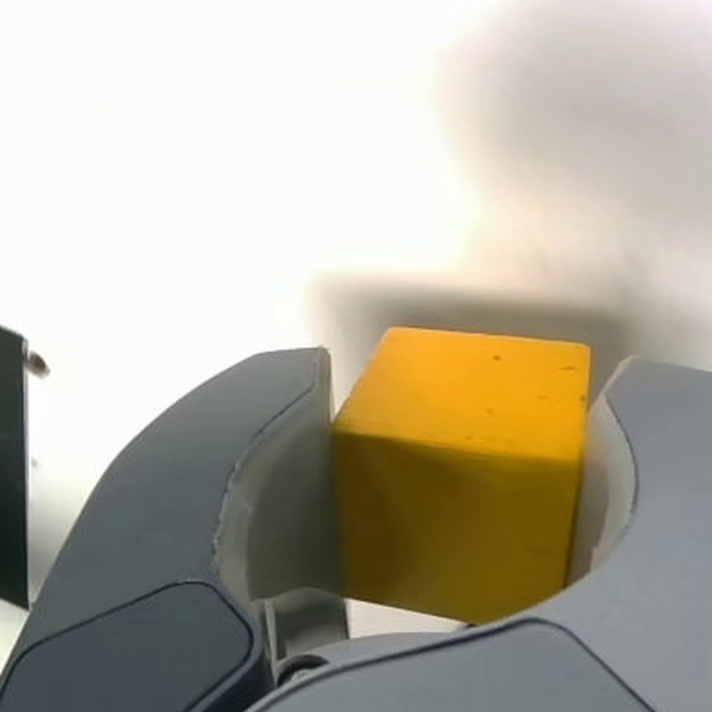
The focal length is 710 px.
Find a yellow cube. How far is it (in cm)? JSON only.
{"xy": [468, 473], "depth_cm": 10.6}
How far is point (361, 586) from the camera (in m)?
0.12
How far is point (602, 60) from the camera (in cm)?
14.6
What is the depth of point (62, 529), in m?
0.28
